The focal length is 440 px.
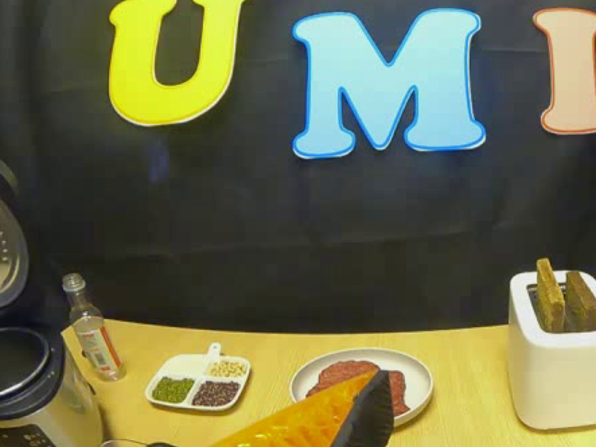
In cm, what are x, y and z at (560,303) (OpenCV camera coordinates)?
(26.0, 9.9, 37.9)

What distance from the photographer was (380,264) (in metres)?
0.84

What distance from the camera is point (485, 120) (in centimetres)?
75.5

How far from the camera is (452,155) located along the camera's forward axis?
30.59 inches

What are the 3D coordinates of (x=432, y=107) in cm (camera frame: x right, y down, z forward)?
(24.2, -24.8, 76.0)

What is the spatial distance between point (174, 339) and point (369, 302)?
16.17 inches

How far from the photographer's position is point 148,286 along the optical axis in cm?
91.0

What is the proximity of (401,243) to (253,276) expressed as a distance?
0.31m

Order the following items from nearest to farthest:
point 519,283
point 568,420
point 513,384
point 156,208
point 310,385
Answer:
point 568,420, point 513,384, point 519,283, point 310,385, point 156,208

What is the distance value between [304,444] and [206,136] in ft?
2.59

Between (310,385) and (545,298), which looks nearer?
(545,298)

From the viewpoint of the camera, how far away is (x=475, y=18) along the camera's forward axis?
71.5cm

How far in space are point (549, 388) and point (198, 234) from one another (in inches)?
27.38

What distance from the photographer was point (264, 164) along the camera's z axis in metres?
0.83

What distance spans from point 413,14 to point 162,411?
0.89 metres

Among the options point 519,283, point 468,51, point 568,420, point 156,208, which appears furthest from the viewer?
point 156,208

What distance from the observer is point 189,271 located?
892 mm

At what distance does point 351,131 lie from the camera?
31.38 inches

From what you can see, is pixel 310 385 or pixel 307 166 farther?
pixel 307 166

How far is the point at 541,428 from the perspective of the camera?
408 mm

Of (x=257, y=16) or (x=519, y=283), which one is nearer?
(x=519, y=283)

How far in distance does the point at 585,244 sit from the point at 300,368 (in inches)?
26.13

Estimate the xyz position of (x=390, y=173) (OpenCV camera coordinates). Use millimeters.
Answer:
(174, -107, 800)
